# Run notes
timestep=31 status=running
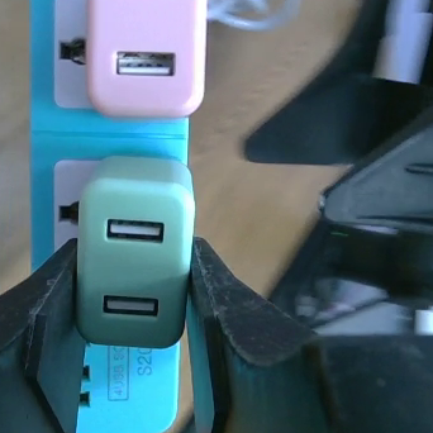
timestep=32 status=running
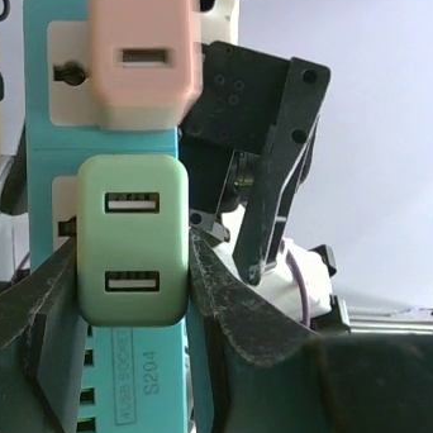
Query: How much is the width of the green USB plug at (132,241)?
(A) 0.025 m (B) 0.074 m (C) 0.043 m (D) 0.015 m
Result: (A)
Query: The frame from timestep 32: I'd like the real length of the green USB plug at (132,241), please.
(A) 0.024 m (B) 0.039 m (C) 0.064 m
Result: (B)
